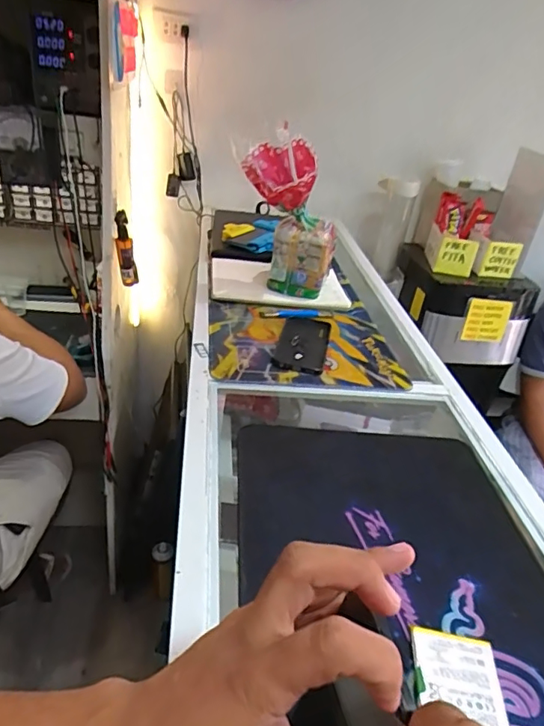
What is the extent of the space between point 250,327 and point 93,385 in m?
0.511

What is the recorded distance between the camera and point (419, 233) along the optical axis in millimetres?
1526

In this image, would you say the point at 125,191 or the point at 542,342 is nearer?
the point at 125,191

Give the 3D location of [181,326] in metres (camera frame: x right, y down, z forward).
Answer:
(-0.289, -0.116, 1.672)

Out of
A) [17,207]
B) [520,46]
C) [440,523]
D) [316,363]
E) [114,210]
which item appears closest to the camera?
[440,523]

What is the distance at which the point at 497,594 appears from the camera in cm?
47.4

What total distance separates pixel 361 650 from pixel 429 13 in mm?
1603

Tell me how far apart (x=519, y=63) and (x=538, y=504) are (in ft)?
4.483

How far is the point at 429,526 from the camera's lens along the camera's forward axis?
53.7 centimetres

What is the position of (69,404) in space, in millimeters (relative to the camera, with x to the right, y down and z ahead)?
(-431, 88, 1109)

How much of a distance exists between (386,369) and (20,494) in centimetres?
85.6

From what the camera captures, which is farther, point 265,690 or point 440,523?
point 440,523

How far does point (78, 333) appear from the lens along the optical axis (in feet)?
4.453

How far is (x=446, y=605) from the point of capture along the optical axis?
0.461 m

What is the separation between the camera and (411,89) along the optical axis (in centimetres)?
142.4

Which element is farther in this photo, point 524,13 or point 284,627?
point 524,13

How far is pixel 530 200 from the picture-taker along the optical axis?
134.5cm

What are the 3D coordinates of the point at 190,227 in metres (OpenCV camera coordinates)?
(-0.233, -0.385, 1.492)

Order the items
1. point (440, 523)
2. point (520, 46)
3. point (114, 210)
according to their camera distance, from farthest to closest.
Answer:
point (520, 46) > point (114, 210) > point (440, 523)

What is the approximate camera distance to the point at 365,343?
86.7 centimetres

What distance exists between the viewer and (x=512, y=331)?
1.375 m

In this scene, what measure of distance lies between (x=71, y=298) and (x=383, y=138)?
991 millimetres

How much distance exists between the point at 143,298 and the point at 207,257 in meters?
0.590
